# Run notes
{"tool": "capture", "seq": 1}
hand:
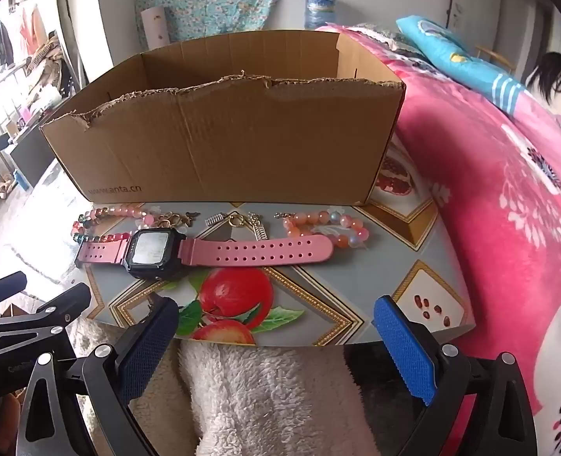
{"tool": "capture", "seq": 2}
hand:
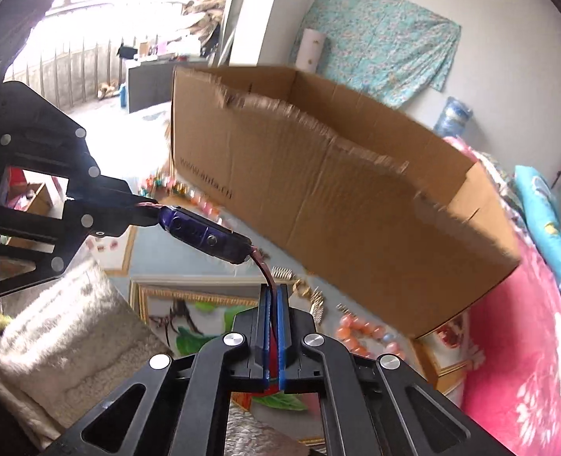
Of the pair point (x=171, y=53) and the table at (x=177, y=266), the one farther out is point (x=171, y=53).
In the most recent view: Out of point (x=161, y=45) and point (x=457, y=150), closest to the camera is point (x=457, y=150).
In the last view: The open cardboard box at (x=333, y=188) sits 6 inches from the camera.
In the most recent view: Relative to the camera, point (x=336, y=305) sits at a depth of 7 inches.
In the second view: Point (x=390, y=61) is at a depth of 58 inches.
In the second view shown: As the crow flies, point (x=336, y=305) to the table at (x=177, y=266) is 5 inches.
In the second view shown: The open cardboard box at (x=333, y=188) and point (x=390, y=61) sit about 83 inches from each other.
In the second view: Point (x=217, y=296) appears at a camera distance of 6 inches.
